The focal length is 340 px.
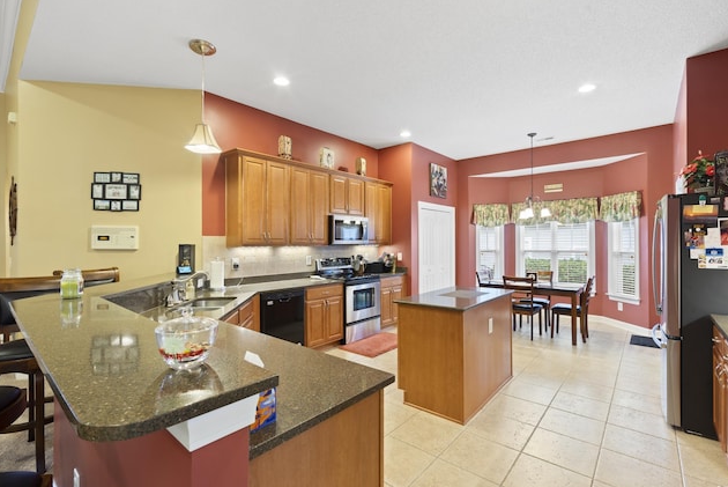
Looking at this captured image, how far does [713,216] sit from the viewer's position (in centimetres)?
240

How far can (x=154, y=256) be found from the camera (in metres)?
3.65

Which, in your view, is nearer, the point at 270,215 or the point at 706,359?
the point at 706,359

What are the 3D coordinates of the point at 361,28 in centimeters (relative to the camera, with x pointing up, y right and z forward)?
(166, -2, 266)

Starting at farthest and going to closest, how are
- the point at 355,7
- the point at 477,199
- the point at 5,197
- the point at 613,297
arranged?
the point at 477,199 → the point at 613,297 → the point at 5,197 → the point at 355,7

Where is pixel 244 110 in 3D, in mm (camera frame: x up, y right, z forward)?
(1610, -1448, 4186)

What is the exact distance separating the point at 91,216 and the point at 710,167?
5.34m

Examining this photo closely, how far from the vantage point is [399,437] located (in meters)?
2.51

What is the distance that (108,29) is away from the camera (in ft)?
8.66

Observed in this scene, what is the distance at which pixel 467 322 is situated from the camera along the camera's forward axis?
2.69 meters

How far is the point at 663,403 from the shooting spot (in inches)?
108

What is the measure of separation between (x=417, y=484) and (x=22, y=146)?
14.3 feet

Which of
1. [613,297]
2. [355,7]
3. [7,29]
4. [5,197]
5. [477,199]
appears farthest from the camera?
[477,199]

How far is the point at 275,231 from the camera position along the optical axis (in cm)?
426

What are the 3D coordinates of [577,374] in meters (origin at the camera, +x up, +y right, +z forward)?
(-1.38, 2.26, 3.63)

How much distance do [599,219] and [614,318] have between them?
5.52 feet

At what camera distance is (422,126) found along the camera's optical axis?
493cm

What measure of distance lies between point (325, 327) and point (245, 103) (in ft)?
9.52

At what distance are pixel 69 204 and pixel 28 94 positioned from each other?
1.09 m

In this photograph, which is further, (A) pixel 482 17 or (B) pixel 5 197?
(B) pixel 5 197

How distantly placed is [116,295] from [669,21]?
429 centimetres

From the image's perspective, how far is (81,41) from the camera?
2771 millimetres

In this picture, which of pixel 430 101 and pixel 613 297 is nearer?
pixel 430 101
